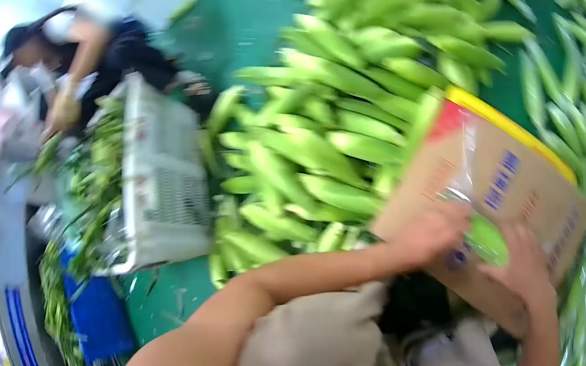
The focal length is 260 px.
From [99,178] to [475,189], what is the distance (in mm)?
1033

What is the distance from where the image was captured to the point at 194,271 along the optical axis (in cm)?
91.4

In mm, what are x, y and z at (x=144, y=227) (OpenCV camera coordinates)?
(-398, 130, 600)

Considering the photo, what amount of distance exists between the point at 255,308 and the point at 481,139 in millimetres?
456

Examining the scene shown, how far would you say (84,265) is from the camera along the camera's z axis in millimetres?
628

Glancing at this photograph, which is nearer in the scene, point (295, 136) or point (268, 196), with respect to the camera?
point (295, 136)

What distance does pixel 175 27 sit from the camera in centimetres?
136.3

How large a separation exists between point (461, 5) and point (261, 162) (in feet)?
2.540

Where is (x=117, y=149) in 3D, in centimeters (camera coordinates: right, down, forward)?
(-55.3, -9.3, 66.8)

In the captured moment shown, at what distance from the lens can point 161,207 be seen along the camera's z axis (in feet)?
2.245

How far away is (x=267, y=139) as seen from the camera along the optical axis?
64.6 centimetres

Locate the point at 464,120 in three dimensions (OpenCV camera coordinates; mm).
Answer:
(321, -109, 388)

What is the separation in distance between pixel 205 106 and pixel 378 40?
758mm

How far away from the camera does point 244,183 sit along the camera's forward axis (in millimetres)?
792

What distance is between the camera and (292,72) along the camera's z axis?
27.87 inches

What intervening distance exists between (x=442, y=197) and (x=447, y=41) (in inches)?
16.09

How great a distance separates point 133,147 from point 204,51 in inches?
29.78

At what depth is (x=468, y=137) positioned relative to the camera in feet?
1.249

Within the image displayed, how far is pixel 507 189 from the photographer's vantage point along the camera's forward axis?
347 mm
